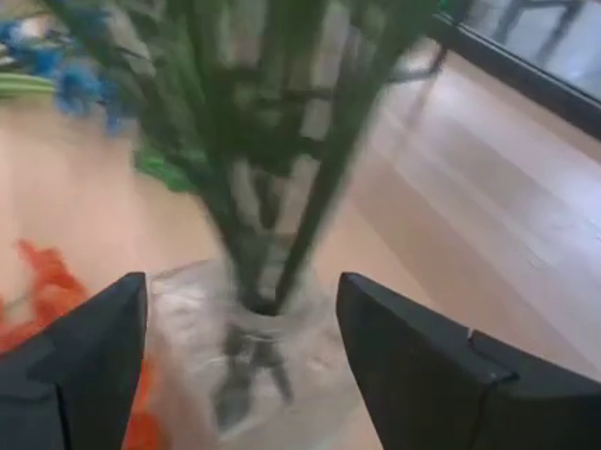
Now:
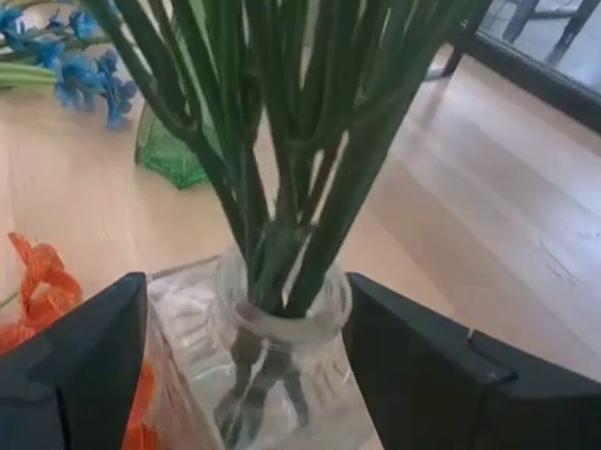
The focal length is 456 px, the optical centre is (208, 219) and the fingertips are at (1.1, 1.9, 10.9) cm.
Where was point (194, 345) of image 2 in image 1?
[191, 340]
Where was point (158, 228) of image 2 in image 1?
[157, 231]
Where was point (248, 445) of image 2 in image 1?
[236, 425]
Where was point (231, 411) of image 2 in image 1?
[222, 396]
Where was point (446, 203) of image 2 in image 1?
[430, 199]
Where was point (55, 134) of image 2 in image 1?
[56, 142]
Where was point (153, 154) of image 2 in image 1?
[149, 159]
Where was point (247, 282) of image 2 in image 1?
[232, 286]
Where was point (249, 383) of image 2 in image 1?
[238, 372]
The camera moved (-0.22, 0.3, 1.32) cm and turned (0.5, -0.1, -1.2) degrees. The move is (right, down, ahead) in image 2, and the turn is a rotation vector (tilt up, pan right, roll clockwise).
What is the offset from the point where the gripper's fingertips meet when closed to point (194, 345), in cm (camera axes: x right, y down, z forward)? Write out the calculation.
Same point in image 1: (191, 340)
Lens distortion: small
Without the rotation = (191, 340) rotated by (-0.5, 0.1, 1.2) degrees = (189, 344)
Disparity in x = 189 - 194 = -5 px, too small to triangulate
Estimated depth ≈ 10.9 cm
Right of the camera = (x - centre x) * depth / focal length = (194 - 208) * 10.9 / 456 = -0.3 cm
Down from the camera = (y - centre y) * depth / focal length = (345 - 219) * 10.9 / 456 = 3.0 cm
Offset = (right, down, depth) - fingertips = (-0.3, 3.0, 10.9) - (1.1, 1.9, 10.9) = (-1.4, 1.1, 0.0) cm
If I closed now, would that point be between the fingertips? maybe
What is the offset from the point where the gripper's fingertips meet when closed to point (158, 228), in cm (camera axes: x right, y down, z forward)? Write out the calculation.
Same point in image 1: (157, 231)
Lens distortion: small
Without the rotation = (157, 231) rotated by (-0.5, 0.1, 1.2) degrees = (158, 234)
Disparity in y = 234 - 228 = 6 px, too small to triangulate
Estimated depth ≈ 23.2 cm
Right of the camera = (x - centre x) * depth / focal length = (158 - 208) * 23.2 / 456 = -2.5 cm
Down from the camera = (y - centre y) * depth / focal length = (228 - 219) * 23.2 / 456 = 0.5 cm
Offset = (right, down, depth) - fingertips = (-2.5, 0.5, 23.2) - (1.1, 1.9, 10.9) = (-3.6, -1.4, 12.3) cm
If I closed now, would that point be between the fingertips? no
